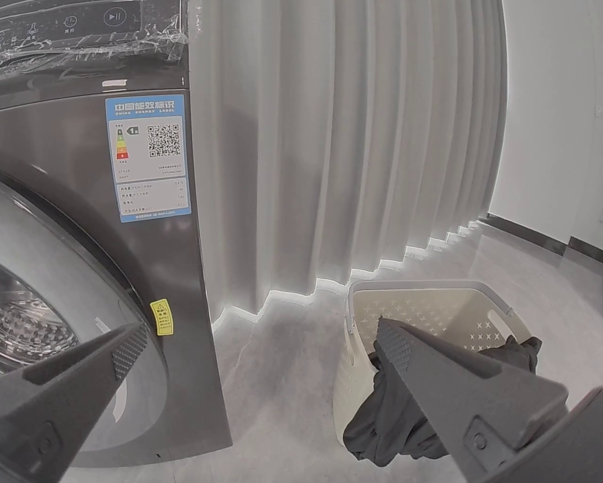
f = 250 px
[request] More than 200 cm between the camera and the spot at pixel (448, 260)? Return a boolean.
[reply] False
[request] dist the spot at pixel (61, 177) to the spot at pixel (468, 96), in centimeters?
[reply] 166.7
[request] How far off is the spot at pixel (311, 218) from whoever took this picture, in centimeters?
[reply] 86.4
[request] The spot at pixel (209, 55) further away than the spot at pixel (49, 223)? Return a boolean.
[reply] True
